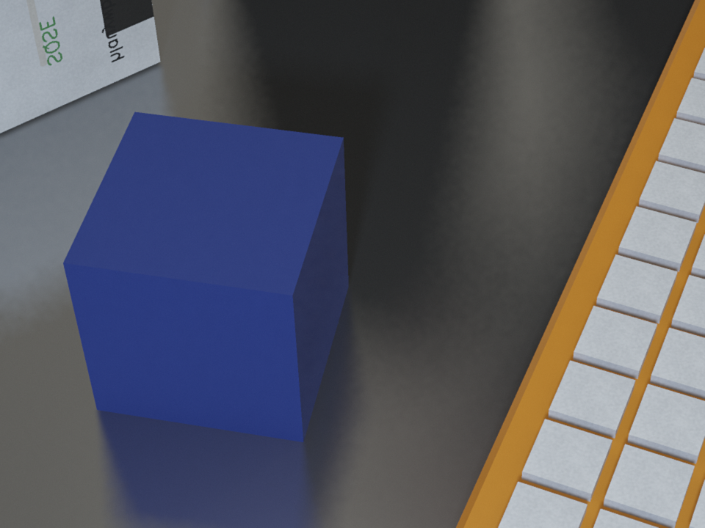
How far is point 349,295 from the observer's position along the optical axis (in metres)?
0.399

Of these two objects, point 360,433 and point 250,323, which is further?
point 360,433

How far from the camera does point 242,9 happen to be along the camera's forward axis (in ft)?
1.597

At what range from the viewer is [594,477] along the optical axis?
1.104 feet

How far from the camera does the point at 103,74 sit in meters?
0.457

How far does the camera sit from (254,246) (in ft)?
1.111

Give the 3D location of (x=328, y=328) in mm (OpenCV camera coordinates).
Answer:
(-6, 16, 379)

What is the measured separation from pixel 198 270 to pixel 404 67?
15.3 cm

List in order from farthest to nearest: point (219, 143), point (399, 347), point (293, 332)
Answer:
point (399, 347) > point (219, 143) > point (293, 332)

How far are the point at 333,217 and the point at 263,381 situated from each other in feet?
0.143

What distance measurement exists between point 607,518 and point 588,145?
0.466 ft

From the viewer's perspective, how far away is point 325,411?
372mm

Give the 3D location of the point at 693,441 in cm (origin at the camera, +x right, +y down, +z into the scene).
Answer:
(7.7, 4.0, 34.3)

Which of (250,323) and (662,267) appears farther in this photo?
(662,267)

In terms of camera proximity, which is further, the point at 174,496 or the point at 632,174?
the point at 632,174

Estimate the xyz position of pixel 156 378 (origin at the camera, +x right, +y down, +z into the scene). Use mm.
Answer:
(-47, 27, 360)

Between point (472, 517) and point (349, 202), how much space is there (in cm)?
12.0

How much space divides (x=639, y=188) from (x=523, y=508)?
4.40 inches

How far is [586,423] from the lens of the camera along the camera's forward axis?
348 millimetres

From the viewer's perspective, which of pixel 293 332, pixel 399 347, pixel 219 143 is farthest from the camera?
pixel 399 347

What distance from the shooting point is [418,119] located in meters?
0.448

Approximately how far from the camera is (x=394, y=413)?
1.219 ft
